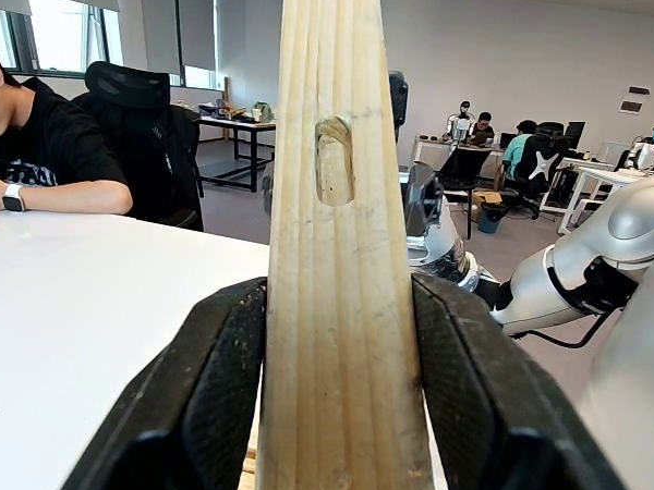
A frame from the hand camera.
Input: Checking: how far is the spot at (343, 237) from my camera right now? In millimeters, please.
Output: 92
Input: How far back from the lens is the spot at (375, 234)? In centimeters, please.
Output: 9.1
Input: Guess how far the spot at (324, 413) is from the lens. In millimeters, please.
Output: 77
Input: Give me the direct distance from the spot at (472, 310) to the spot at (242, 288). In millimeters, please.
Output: 55
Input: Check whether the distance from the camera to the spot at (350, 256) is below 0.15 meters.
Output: yes
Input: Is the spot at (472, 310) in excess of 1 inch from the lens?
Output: yes
